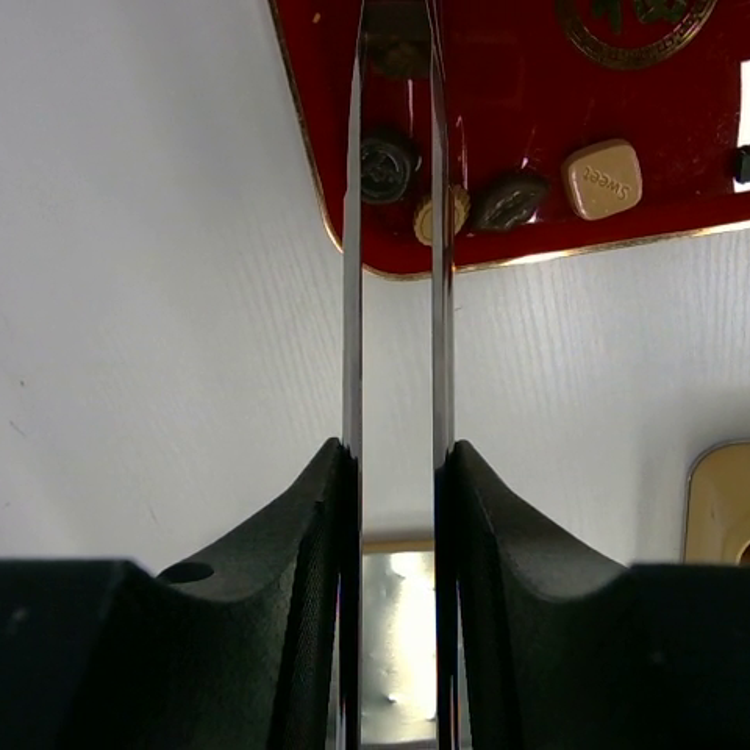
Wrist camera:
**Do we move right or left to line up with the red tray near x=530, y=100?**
Right.

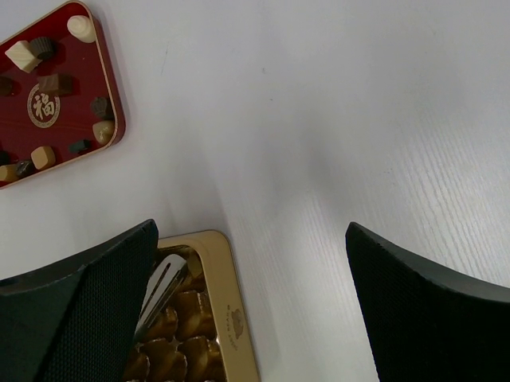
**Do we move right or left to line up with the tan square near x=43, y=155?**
Left.

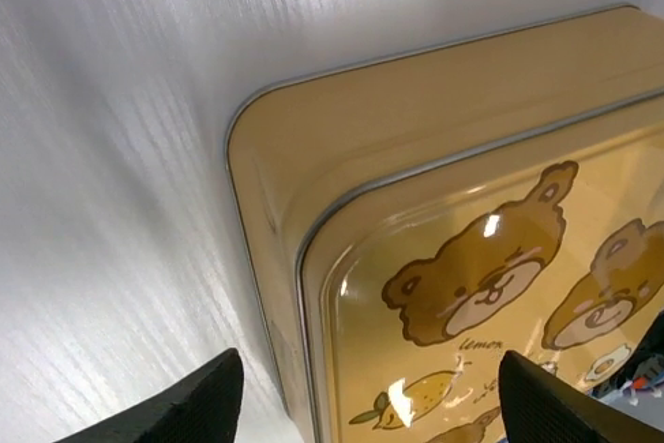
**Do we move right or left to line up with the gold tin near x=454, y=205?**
Right.

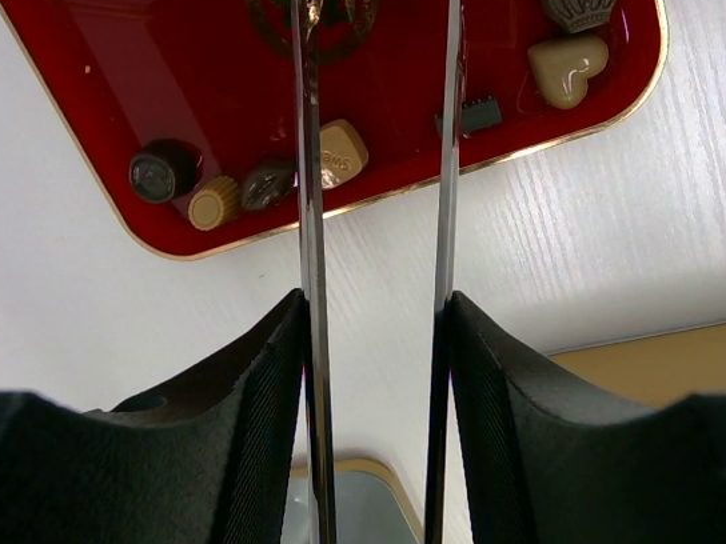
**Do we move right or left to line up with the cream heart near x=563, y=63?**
Right.

